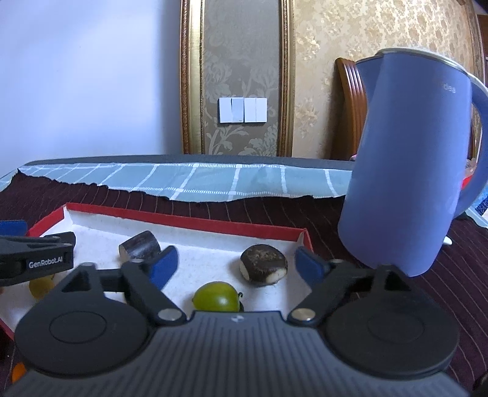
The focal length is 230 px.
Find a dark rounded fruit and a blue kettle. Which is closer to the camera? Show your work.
Dark rounded fruit: pixel (264, 265), depth ≈ 18.7 cm
Blue kettle: pixel (409, 165), depth ≈ 16.3 cm
Comparison: 16.3 < 18.7
Closer: blue kettle
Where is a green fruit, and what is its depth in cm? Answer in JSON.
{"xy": [217, 297], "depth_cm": 14.6}
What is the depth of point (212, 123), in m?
0.760
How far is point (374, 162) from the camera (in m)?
0.199
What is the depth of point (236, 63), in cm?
69.2
